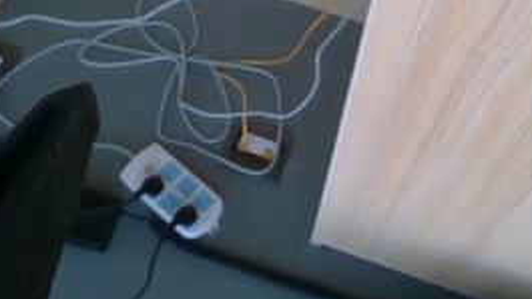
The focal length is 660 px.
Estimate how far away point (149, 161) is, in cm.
102.6
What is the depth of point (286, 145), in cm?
109.0
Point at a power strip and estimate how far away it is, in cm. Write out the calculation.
Pixel: (187, 191)
Opposite edges: (157, 213), (192, 174)
Apparent size = sqrt((192 - 157)^2 + (213 - 174)^2) = 52 px
Actual size ≈ 7.8 cm
Depth = focal length * actual size / apparent size = 660 * 7.8 / 52 = 99.0 cm
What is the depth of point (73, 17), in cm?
115.0
